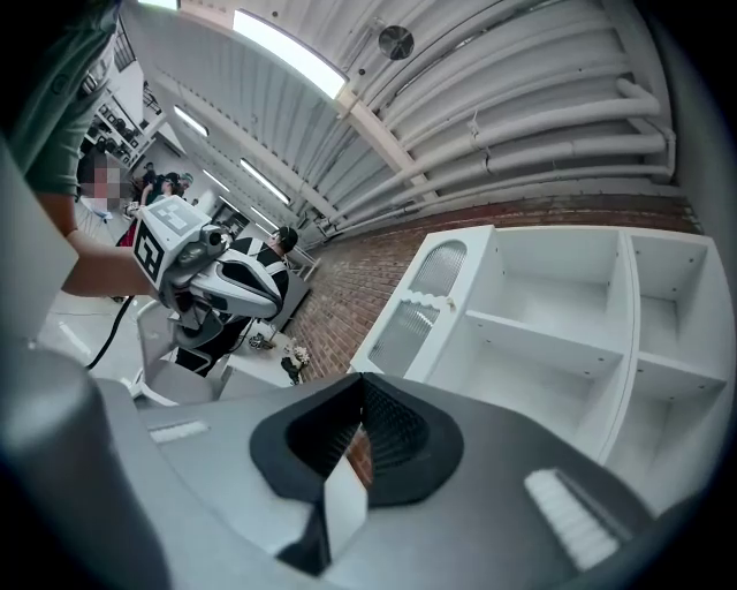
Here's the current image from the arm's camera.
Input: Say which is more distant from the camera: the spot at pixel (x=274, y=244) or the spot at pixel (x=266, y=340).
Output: the spot at pixel (x=266, y=340)
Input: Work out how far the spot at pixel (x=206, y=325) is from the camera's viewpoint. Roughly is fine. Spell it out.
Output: ninety-two centimetres
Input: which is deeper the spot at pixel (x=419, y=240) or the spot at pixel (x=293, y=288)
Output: the spot at pixel (x=293, y=288)
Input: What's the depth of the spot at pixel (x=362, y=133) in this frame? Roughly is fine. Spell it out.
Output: one hundred twenty-three centimetres
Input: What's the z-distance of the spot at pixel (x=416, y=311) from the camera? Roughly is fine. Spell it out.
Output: sixty centimetres
